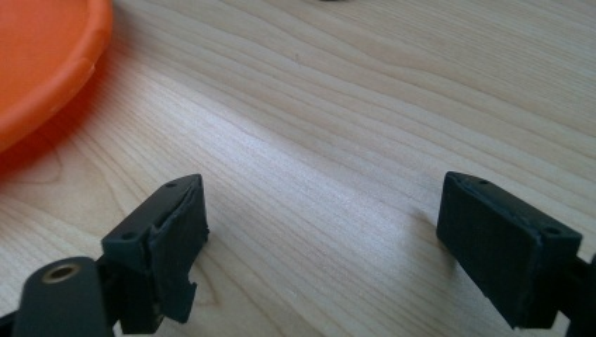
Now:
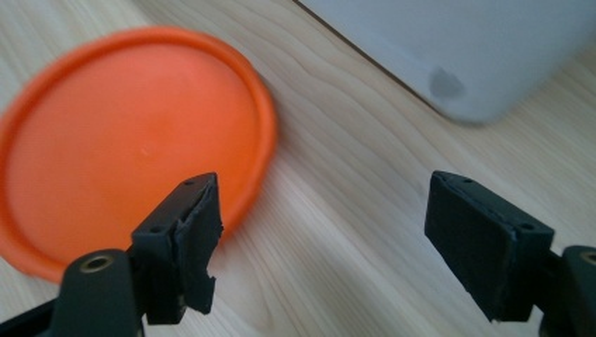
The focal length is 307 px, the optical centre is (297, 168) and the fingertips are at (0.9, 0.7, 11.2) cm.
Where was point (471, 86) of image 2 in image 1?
out of view
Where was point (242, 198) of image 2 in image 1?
[55, 80]
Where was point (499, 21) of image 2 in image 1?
out of view
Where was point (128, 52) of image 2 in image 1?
out of view
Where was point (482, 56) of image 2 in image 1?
out of view
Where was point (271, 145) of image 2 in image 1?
[105, 21]
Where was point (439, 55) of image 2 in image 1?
out of view
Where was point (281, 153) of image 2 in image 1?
[127, 52]
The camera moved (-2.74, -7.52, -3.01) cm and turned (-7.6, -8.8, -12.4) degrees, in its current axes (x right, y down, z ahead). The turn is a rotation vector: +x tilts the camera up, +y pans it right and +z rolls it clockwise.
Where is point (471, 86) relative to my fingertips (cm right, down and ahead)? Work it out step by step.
Same point in image 1: out of view, so can't triangulate
Depth ≈ 14.8 cm
Right of the camera = (x − centre x) × depth ÷ focal length = (471 − 297) × 14.8 ÷ 307 = 8.4 cm
Down from the camera = (y − centre y) × depth ÷ focal length = (86 − 168) × 14.8 ÷ 307 = -4.0 cm
From the fingertips = (right, down, depth) − fingertips = (8.4, -4.0, 14.8) − (0.9, 0.7, 11.2) = (7.5, -4.7, 3.6) cm
Between the fingers? no
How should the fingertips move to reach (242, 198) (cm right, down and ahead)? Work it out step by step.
Same point in image 1: (55, 80)
Lens distortion: small
Without the rotation = (55, 80) rotated by (7.6, 8.8, 12.4) degrees = (139, 1)
Disparity in y = 1 − 198 = -197 px
Pixels from centre = 1 − 168 = -167 px
Depth = (focal length × move down − pixels from centre × move ahead) ÷ disparity = (307 × (-7.52) − (-167) × (-3.01)) ÷ (-197) = (-2308.64 − 502.67) ÷ (-197) = -2811.31 ÷ (-197) = 14.3 cm
Right of the camera = (x − centre x) × depth ÷ focal length = (242 − 297) × 14.3 ÷ 307 = -2.6 cm
Down from the camera = (y − centre y) × depth ÷ focal length = (198 − 168) × 14.3 ÷ 307 = 1.4 cm
From the fingertips = (right, down, depth) − fingertips = (-2.6, 1.4, 14.3) − (0.9, 0.7, 11.2) = (-3.5, 0.7, 3.1) cm
Between the fingers? no
